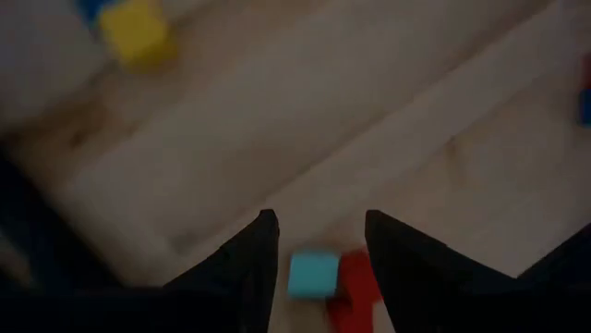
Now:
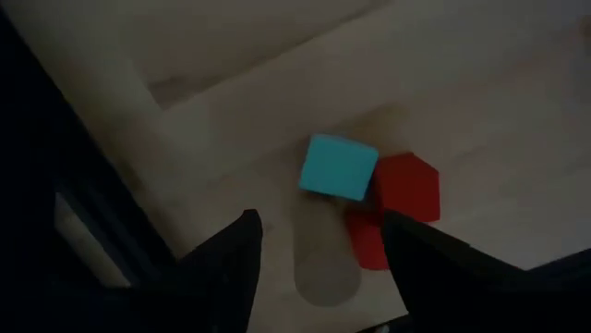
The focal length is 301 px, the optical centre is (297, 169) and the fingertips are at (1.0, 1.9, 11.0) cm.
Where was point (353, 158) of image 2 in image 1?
[322, 267]
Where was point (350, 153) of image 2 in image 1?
[320, 264]
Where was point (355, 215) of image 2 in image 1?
[333, 302]
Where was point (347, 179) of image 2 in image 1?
[321, 282]
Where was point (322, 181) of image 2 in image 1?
[304, 287]
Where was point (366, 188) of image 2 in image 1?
[335, 285]
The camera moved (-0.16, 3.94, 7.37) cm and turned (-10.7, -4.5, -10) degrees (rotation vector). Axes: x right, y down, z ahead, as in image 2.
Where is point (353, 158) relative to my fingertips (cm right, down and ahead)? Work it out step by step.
Match in image 1: (322, 267)
Lens distortion: small
With the camera's turn undone = (322, 267) rotated by (10.7, 4.5, 10) degrees = (332, 213)
Shift in y = 213 - 158 = 55 px
Pixels from centre = 213 - 169 = 44 px
Depth = (focal length * move down - pixels from centre * move ahead) / shift = (301 * 3.94 - 44 * 7.37) / 55 = (1185.94 - 324.28) / 55 = 861.66 / 55 = 15.7 cm
Right of the camera = (x - centre x) * depth / focal length = (353 - 297) * 15.7 / 301 = 2.9 cm
Down from the camera = (y - centre y) * depth / focal length = (158 - 169) * 15.7 / 301 = -0.6 cm
From the fingertips = (right, down, depth) - fingertips = (2.9, -0.6, 15.7) - (1.0, 1.9, 11.0) = (1.9, -2.5, 4.7) cm
Between the fingers? no
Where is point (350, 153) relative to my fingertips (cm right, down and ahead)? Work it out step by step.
Match in image 1: (320, 264)
Lens distortion: small
With the camera's turn undone = (320, 264) rotated by (10.7, 4.5, 10) degrees = (331, 210)
Shift in y = 210 - 153 = 57 px
Pixels from centre = 210 - 169 = 41 px
Depth = (focal length * move down - pixels from centre * move ahead) / shift = (301 * 3.94 - 41 * 7.37) / 57 = (1185.94 - 302.17) / 57 = 883.77 / 57 = 15.5 cm
Right of the camera = (x - centre x) * depth / focal length = (350 - 297) * 15.5 / 301 = 2.7 cm
Down from the camera = (y - centre y) * depth / focal length = (153 - 169) * 15.5 / 301 = -0.8 cm
From the fingertips = (right, down, depth) - fingertips = (2.7, -0.8, 15.5) - (1.0, 1.9, 11.0) = (1.7, -2.7, 4.5) cm
Between the fingers? no
